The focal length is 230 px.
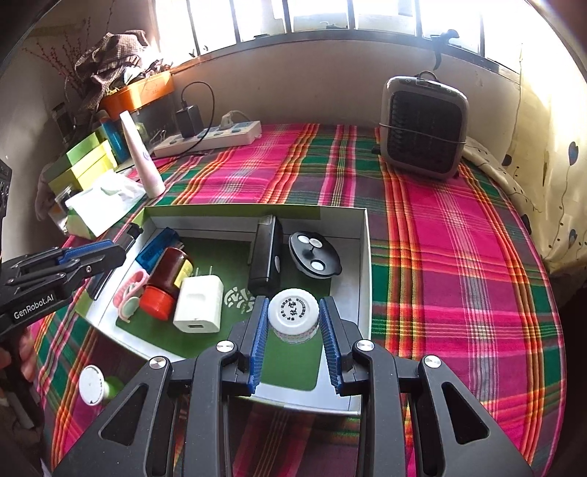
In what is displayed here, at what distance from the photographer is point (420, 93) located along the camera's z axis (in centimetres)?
19.1

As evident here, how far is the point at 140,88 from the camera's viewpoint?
0.383 meters

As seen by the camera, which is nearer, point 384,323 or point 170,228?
point 384,323

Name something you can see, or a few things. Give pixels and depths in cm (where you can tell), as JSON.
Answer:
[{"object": "black case", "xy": [266, 257], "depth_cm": 16.0}, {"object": "shallow box", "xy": [363, 264]}, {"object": "small white-capped jar", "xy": [292, 319], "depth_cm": 10.9}, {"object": "plaid-covered desk", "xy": [459, 257], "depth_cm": 17.2}, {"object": "round black lid", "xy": [314, 255], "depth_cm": 16.8}]

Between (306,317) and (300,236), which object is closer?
(306,317)

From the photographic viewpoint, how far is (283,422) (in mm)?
108

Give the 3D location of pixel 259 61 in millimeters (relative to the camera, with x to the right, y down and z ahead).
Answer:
(-75, -434, 397)

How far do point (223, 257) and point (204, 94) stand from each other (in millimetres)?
553

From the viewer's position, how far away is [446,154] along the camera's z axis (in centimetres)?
22.0

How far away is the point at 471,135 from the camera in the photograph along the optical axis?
1.064 ft

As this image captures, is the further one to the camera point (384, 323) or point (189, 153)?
point (189, 153)

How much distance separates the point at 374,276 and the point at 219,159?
319mm

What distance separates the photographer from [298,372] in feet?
0.423

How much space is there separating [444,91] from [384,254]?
0.708 feet

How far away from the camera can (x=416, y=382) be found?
61 millimetres

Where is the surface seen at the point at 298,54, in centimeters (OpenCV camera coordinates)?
(1.3, -41.7, 36.1)

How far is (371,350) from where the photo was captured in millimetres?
75

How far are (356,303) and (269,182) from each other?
18.9 centimetres
